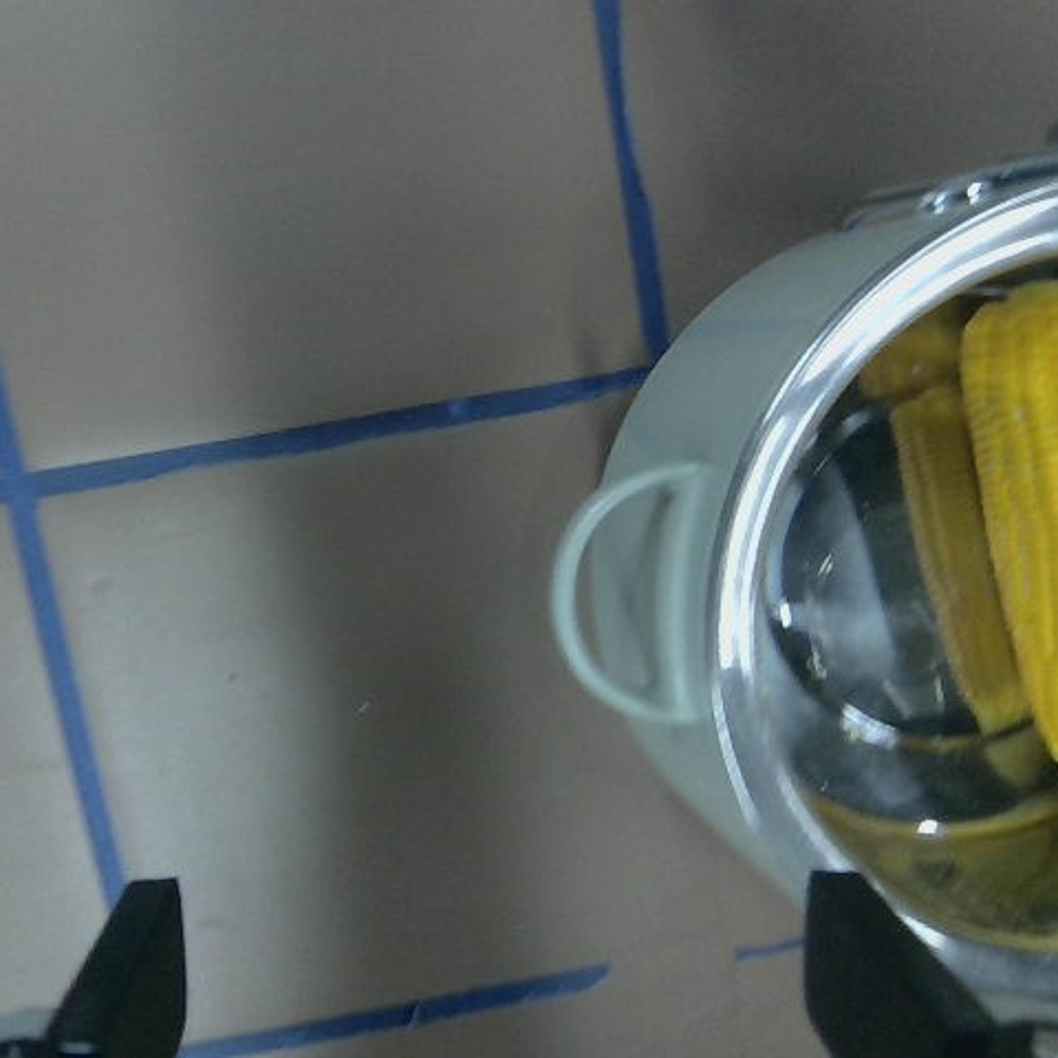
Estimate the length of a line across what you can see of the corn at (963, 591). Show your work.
Real size ≈ 12.4 cm
Opposite edges: (921, 393), (993, 731)
Size in the image = √((993 − 921)² + (731 − 393)²) = 346 px
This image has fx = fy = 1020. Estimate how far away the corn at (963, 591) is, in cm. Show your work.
Depth = focal length × real size / size in the image = 1020 × 12.4 / 346 = 36.6 cm
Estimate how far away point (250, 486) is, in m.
0.38
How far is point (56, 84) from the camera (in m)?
0.36
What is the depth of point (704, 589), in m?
0.27
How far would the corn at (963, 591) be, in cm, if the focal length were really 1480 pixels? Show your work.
Depth = focal length × real size / size in the image = 1480 × 12.4 / 346 = 53.0 cm
